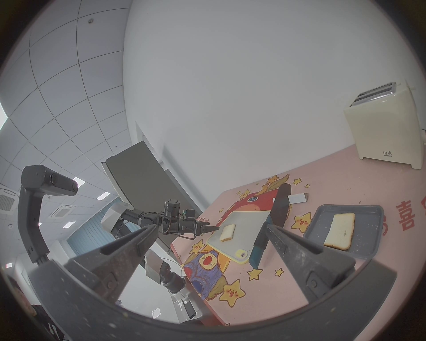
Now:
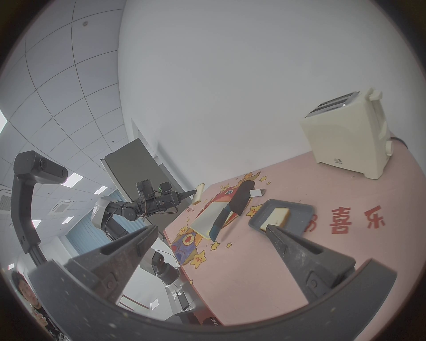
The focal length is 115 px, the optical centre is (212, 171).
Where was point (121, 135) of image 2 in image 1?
[125, 140]
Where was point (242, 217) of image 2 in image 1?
hidden
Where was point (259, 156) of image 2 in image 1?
[286, 156]
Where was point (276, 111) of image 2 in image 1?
[309, 102]
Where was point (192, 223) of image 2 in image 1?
[209, 238]
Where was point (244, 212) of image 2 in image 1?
[286, 223]
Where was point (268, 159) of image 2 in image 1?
[297, 159]
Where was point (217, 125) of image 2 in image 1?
[236, 122]
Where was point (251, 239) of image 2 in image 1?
hidden
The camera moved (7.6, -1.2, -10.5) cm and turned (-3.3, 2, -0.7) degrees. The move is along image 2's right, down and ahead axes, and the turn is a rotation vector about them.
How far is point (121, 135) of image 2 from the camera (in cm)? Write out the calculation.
Match in image 1: (125, 140)
Lens distortion: too large to triangulate
Depth ≈ 230.5 cm
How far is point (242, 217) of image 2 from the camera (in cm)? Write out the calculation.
Match in image 1: hidden, so can't triangulate
Depth ≈ 37.0 cm
